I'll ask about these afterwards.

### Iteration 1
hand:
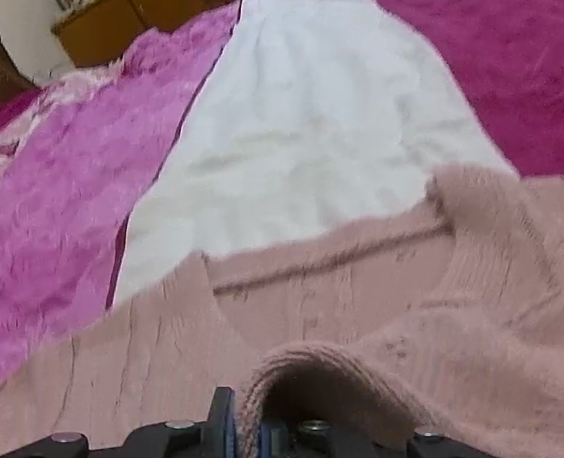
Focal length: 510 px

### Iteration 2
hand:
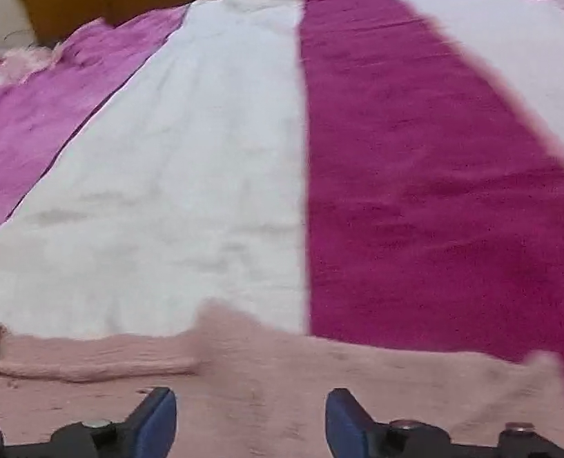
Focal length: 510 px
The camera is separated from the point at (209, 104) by 54.3 cm.
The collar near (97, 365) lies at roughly 25.1 cm from the camera.
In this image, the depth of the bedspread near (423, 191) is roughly 31.7 cm.
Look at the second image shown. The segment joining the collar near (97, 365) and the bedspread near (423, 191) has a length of 21.8 cm.
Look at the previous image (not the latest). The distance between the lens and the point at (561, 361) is 15.8 cm.
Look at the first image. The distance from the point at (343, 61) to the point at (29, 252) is 38.0 cm.
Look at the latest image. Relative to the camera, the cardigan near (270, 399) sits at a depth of 20.9 cm.
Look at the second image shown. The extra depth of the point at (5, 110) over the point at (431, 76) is 36.9 cm.
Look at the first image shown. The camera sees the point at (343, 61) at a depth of 52.8 cm.
